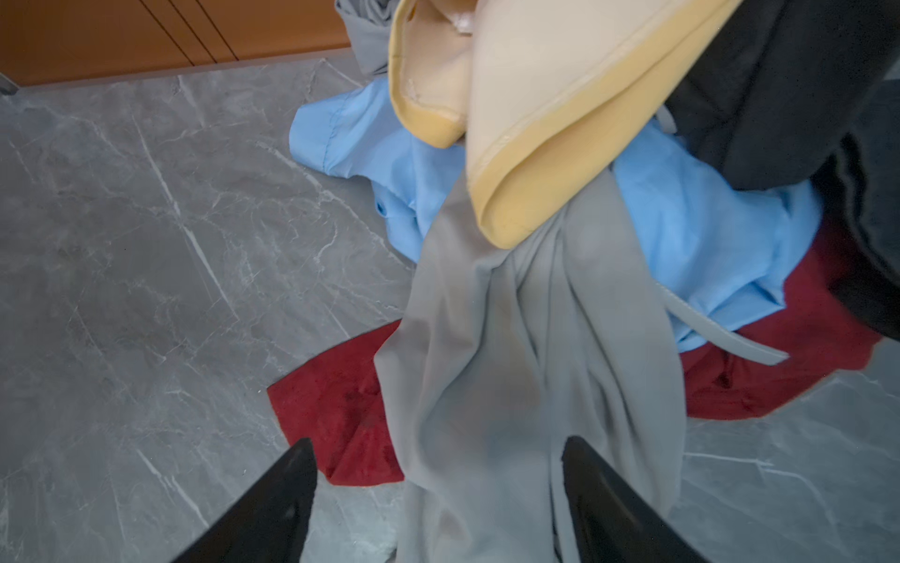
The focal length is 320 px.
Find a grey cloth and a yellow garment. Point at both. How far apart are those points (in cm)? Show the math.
Grey cloth: pixel (529, 354), depth ≈ 16.6 cm
Yellow garment: pixel (542, 77), depth ≈ 15.0 cm
Difference across the image ≈ 12.7 cm
Depth difference = 16.6 - 15.0 = 1.6 cm
Total distance = sqrt(difference across the image^2 + depth difference^2) = sqrt(12.7^2 + 1.6^2) = 12.8 cm
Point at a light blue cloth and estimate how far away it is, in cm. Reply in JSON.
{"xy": [726, 241], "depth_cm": 16.7}
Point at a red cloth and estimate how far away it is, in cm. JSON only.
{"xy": [326, 399], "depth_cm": 23.5}
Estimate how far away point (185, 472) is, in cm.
23.8
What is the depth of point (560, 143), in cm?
15.1
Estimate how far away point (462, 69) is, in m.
0.191
